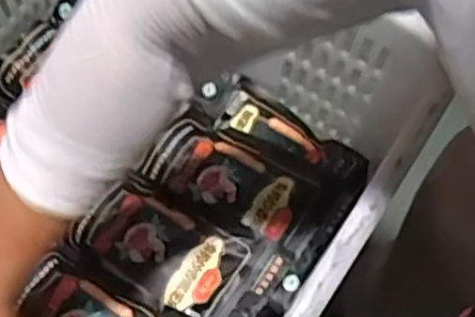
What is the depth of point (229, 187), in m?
0.65
